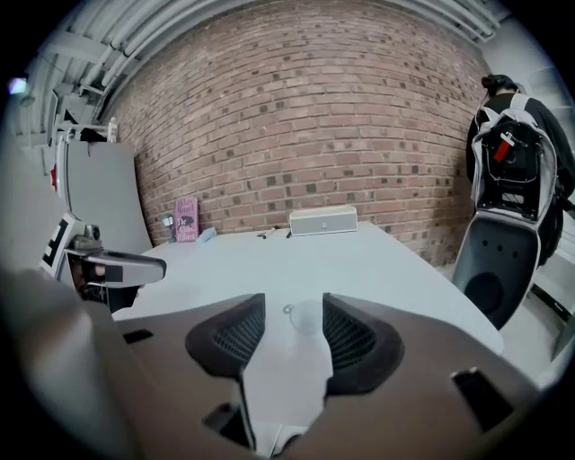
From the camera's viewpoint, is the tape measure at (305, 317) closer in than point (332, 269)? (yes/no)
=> yes
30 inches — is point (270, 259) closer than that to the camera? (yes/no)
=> yes
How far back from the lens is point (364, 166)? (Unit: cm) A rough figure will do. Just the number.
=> 54
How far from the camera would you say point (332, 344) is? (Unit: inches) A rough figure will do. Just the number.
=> 3
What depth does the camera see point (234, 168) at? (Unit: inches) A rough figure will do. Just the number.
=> 24
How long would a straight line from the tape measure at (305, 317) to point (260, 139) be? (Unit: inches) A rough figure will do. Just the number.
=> 26
